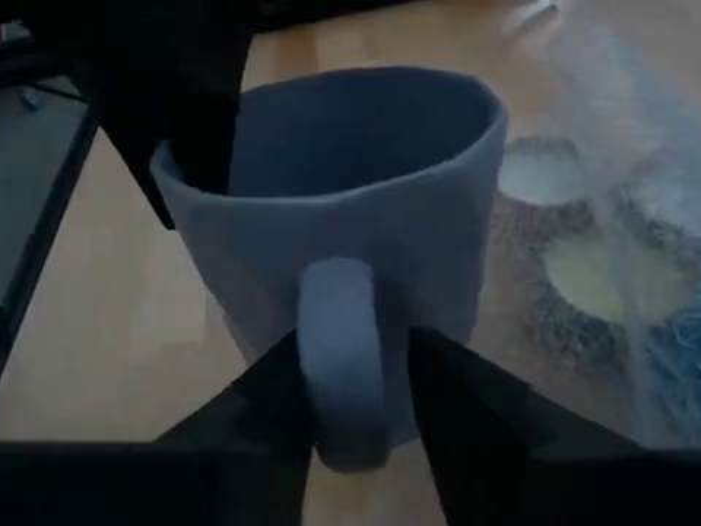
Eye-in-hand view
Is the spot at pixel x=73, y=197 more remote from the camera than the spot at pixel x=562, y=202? yes
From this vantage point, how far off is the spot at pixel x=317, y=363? about 3.1 in
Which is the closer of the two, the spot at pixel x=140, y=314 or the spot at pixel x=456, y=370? the spot at pixel x=456, y=370
